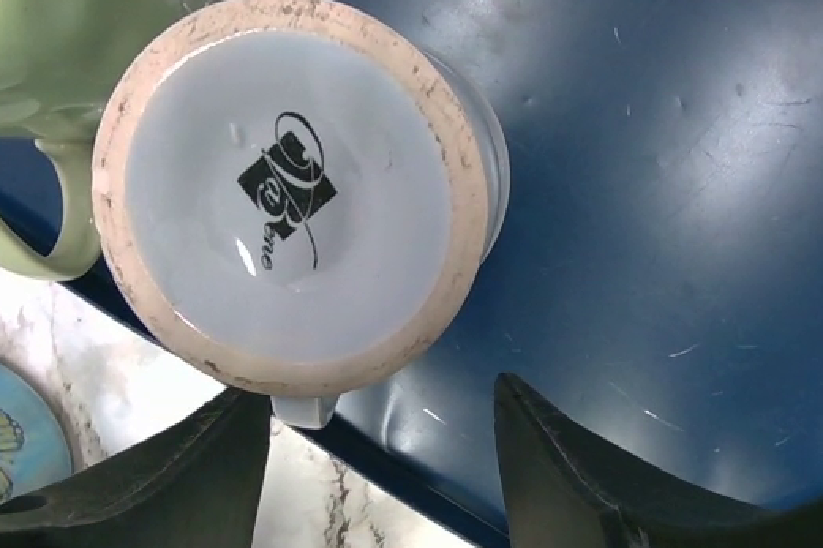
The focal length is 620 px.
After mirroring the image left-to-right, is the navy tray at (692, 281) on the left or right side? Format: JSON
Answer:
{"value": "left"}
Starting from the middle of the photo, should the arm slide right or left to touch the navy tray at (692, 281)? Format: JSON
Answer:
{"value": "right"}
